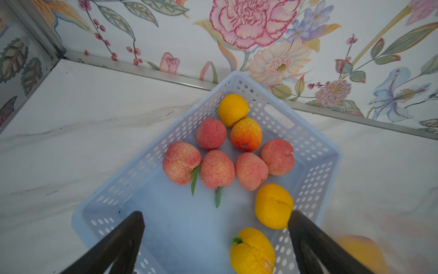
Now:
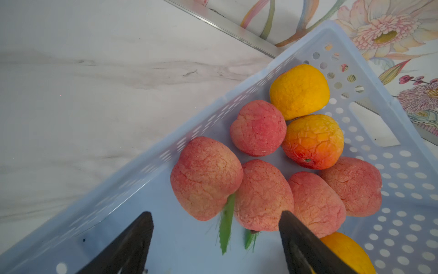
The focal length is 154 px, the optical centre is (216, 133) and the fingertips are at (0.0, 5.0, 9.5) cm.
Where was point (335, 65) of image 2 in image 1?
[247, 90]
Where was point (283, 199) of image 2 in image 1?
[222, 163]
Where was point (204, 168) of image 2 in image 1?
[176, 153]
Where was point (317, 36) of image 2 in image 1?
[231, 79]
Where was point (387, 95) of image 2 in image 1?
[276, 99]
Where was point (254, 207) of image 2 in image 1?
[207, 170]
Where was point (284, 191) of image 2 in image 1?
[223, 159]
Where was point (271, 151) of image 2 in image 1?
[218, 143]
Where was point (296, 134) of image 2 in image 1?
[233, 131]
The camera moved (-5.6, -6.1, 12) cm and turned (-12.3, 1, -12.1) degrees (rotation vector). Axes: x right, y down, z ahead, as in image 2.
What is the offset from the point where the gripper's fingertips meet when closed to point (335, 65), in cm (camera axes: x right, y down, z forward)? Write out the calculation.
Match in image 1: (247, 90)
Lens distortion: small
With the camera's turn undone = (247, 90) rotated by (12.3, -1, 12.1) degrees = (259, 60)
Disparity in x = 259 − 335 = -76 px
Pixels from centre = 259 − 216 = 43 px
Depth = (focal length × move right − pixels from centre × move ahead) / disparity = (154 × (-5.6) − 43 × 12) / (-76) = (-862.4 − 516) / (-76) = -1378.4 / (-76) = 18.1 cm
Right of the camera ≈ 14.0 cm
Down from the camera ≈ -7.5 cm
Offset = (right, down, depth) − fingertips = (14.0, -7.5, 18.1) − (0.0, 5.0, 9.5) = (14.0, -12.5, 8.6) cm
Would closing now pinch that exact spot? no
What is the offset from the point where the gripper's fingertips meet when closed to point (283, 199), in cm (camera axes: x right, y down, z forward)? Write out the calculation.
Match in image 1: (222, 163)
Lens distortion: small
With the camera's turn undone = (222, 163) rotated by (12.3, -1, 12.1) degrees = (216, 130)
Disparity in y = 130 − 199 = -69 px
Pixels from centre = 130 − 133 = -3 px
Depth = (focal length × move down − pixels from centre × move ahead) / disparity = (154 × (-6.1) − (-3) × 12) / (-69) = (-939.4 − (-36)) / (-69) = -903.4 / (-69) = 13.1 cm
Right of the camera ≈ 5.7 cm
Down from the camera ≈ 5.3 cm
Offset = (right, down, depth) − fingertips = (5.7, 5.3, 13.1) − (0.0, 5.0, 9.5) = (5.7, 0.3, 3.6) cm
Would closing now pinch that exact spot? no
